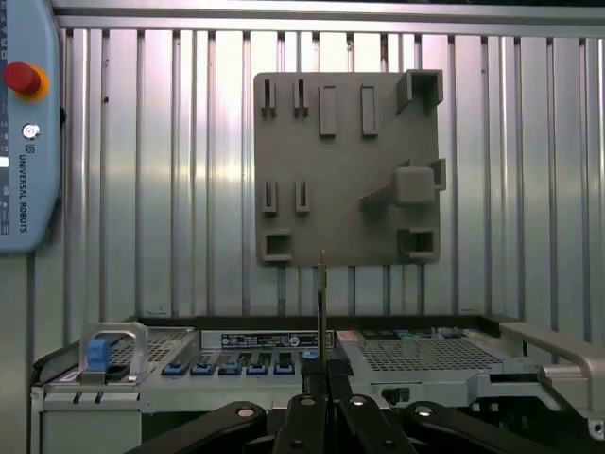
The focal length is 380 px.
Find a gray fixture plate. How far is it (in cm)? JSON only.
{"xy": [333, 156], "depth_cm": 41.9}
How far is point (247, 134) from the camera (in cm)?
42.4
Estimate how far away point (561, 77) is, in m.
0.440
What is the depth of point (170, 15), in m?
0.427
